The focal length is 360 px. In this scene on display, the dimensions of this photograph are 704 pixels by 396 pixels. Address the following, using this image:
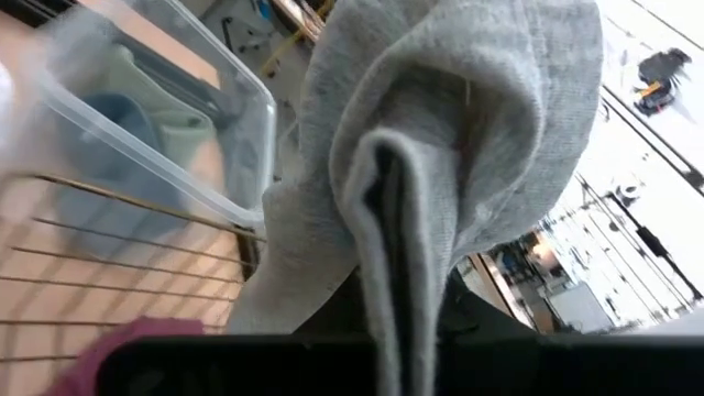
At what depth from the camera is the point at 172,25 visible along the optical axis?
39.4cm

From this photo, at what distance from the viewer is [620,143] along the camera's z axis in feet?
9.412

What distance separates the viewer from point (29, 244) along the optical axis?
0.926 ft

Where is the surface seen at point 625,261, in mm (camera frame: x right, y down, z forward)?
(2129, 482, 2748)

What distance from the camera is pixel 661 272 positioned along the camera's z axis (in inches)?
102.59

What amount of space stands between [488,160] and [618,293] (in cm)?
343.1

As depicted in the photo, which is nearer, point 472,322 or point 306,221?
point 472,322

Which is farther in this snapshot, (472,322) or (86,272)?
(86,272)

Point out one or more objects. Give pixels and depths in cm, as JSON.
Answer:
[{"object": "grey cloth", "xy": [378, 188], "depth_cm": 7.7}]

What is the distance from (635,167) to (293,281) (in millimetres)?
3520

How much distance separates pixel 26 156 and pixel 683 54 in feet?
12.248

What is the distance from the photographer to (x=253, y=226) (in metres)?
0.294

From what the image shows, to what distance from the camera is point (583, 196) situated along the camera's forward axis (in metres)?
3.013

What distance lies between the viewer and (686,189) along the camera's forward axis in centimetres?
257.8

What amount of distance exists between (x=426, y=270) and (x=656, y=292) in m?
3.439

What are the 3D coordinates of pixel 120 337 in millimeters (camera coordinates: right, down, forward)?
(-187, 111, 285)

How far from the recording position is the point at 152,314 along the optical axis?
1.103ft

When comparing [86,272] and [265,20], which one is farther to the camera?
[265,20]
